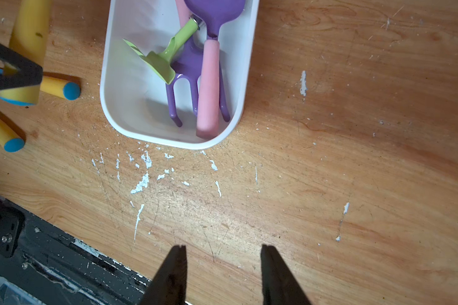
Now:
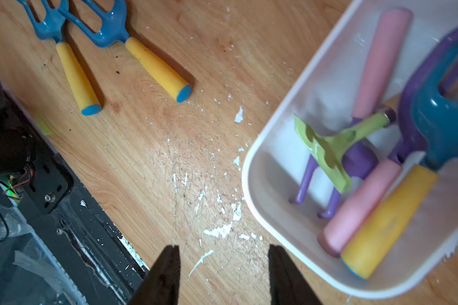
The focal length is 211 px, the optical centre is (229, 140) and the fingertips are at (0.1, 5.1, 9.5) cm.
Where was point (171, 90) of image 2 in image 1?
[59, 92]
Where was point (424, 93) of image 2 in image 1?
out of view
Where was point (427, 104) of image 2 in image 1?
out of view
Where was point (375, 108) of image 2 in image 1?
[189, 18]
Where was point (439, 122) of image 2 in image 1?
[204, 3]
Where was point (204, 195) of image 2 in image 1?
[119, 162]
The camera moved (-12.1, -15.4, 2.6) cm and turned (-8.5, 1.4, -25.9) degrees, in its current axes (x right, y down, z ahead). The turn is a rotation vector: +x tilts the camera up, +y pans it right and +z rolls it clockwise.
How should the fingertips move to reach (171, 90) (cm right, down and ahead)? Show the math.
In image 1: (59, 92)
Lens distortion: small
Corrected for the turn = (59, 92) rotated by (8.5, -1.4, 25.9) degrees = (87, -22)
Parallax in y = -22 - 90 = -112 px
Pixels from centre = -22 - 140 = -162 px
Depth = (focal length * move down - pixels from centre * move ahead) / parallax = (211 * (-15.4) - (-162) * 2.6) / (-112) = (-3249.4 - (-421.2)) / (-112) = -2828.2 / (-112) = 25.3 cm
Right of the camera ≈ -7.0 cm
Down from the camera ≈ -5.6 cm
Offset = (right, down, depth) - fingertips = (-7.0, -5.6, 25.3) - (0.1, 5.1, 9.5) = (-7.1, -10.7, 15.8) cm
Between the fingers? no
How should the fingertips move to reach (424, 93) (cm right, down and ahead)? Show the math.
In image 1: out of view, so can't triangulate
Depth by eye ≈ 16.9 cm
Right of the camera ≈ 15.7 cm
Down from the camera ≈ -3.5 cm
Offset = (right, down, depth) - fingertips = (15.7, -3.5, 16.9) - (0.1, 5.1, 9.5) = (15.6, -8.6, 7.4) cm
Between the fingers? no
